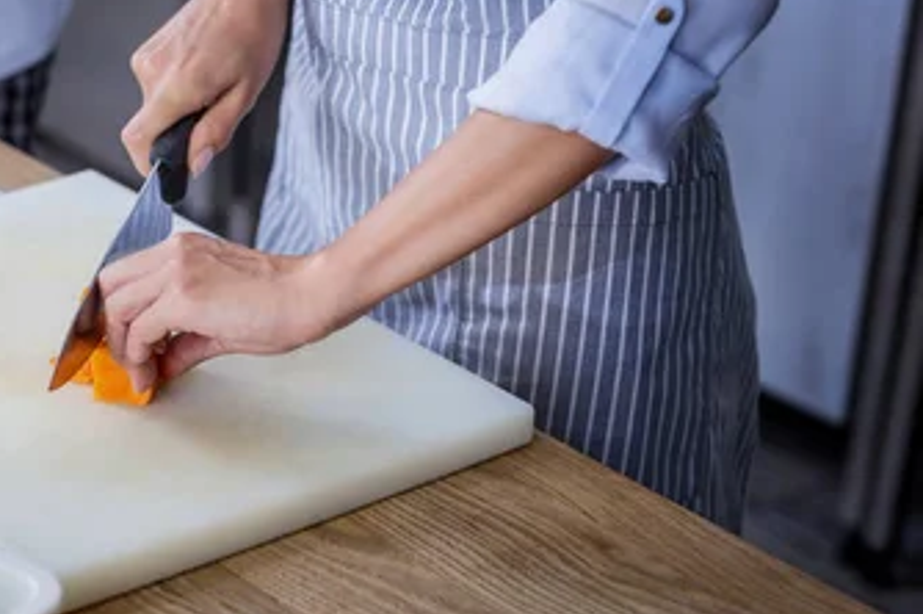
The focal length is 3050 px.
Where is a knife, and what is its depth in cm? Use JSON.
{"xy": [128, 244], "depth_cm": 208.0}
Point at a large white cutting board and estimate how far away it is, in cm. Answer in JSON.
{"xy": [62, 441], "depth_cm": 196.8}
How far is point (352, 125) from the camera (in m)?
2.320
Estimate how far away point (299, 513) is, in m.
1.907
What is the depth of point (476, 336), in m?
2.245
